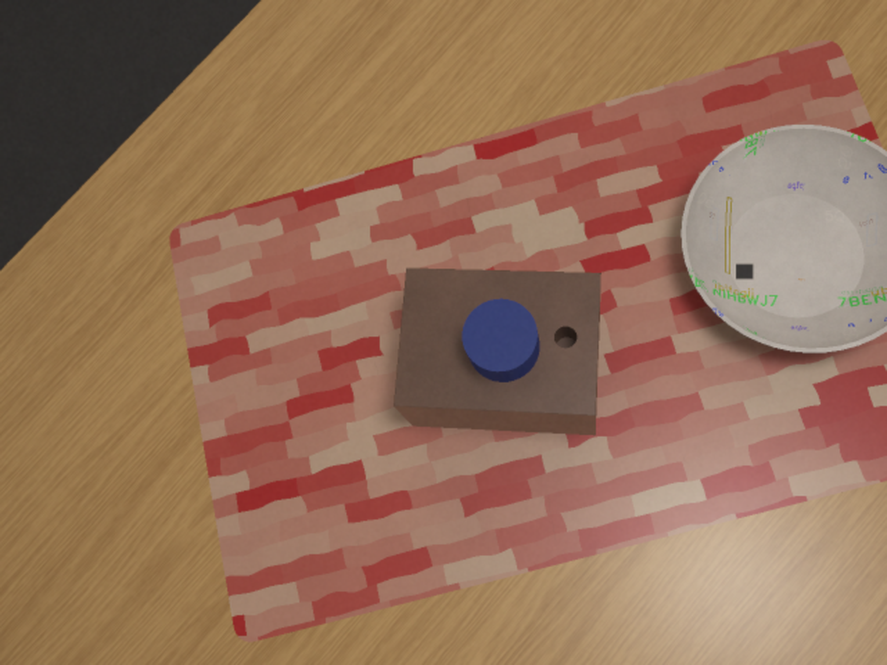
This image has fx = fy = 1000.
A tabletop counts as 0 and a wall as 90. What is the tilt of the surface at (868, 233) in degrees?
40 deg
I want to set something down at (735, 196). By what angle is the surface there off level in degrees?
43 deg
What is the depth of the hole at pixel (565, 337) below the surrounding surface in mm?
25 millimetres
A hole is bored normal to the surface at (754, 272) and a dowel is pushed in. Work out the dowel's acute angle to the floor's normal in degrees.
0 deg
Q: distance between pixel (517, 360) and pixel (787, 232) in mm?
226 millimetres
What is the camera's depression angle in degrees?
72 deg
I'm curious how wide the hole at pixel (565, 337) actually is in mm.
14 millimetres
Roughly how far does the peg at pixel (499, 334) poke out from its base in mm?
28 millimetres
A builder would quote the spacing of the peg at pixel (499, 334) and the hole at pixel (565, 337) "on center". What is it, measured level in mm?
38 millimetres
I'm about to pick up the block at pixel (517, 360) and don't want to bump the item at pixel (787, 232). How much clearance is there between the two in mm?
55 millimetres
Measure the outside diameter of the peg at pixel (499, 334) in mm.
44 millimetres
